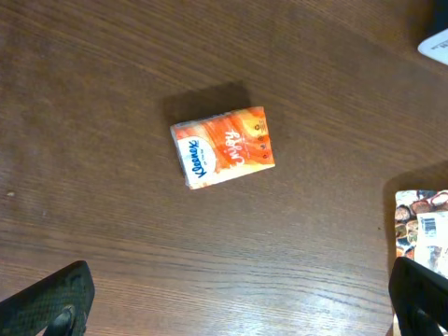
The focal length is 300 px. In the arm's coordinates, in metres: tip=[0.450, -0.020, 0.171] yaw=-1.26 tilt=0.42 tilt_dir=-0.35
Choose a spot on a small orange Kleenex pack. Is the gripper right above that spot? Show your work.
Small orange Kleenex pack: at (222, 141)
Going straight down, the gripper lands at: (191, 186)
Offset right in the image: about 0.025 m
Offset up in the image: about 0.036 m
Image right, in the arm's axes = (cos(yaw), sin(yaw)) = (cos(-1.26), sin(-1.26)) = (0.306, -0.952)
Image up, in the arm's axes = (-sin(yaw), cos(yaw)) = (0.952, 0.306)
Move = offset right * image right + offset up * image up = 0.025 * (0.306, -0.952) + 0.036 * (0.952, 0.306) = (0.042, -0.013) m
New position = tip + move = (0.450, -0.020) + (0.042, -0.013) = (0.492, -0.033) m
Distance to move = sqrt(0.042^2 + (-0.013)^2) = 0.044 m
Lined up (within 0.02 m)? 0.044 >= 0.02, so no
